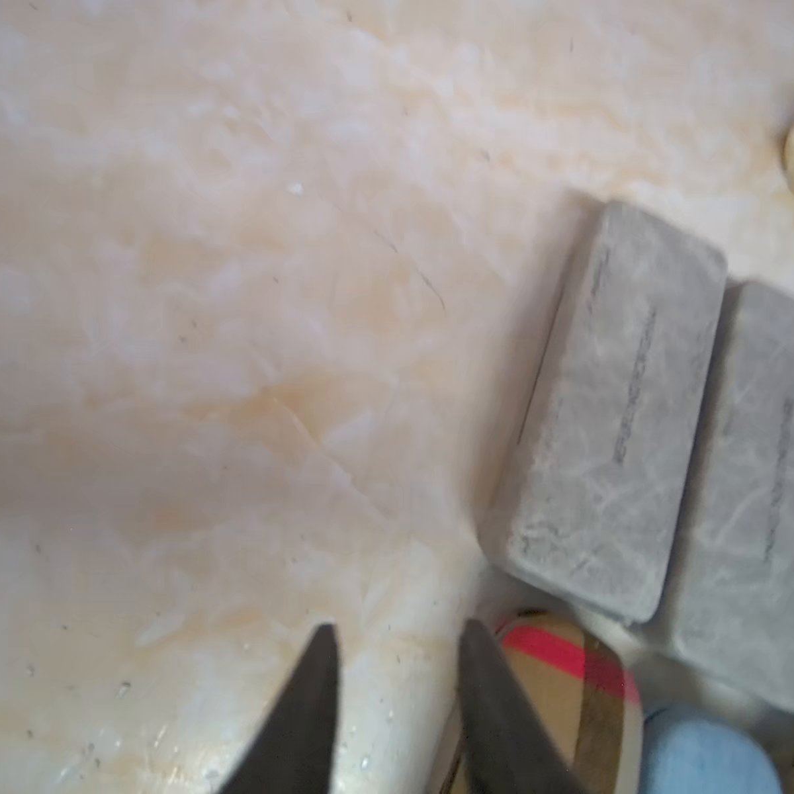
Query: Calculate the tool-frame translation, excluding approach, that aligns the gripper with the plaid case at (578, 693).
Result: The in-plane displacement from the gripper axis to the plaid case at (578, 693) amounts to 2.3 inches to the right and 2.4 inches down.
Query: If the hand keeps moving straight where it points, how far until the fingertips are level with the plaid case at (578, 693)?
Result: To be level with the plaid case at (578, 693), the gripper must still advance 1.0 inches.
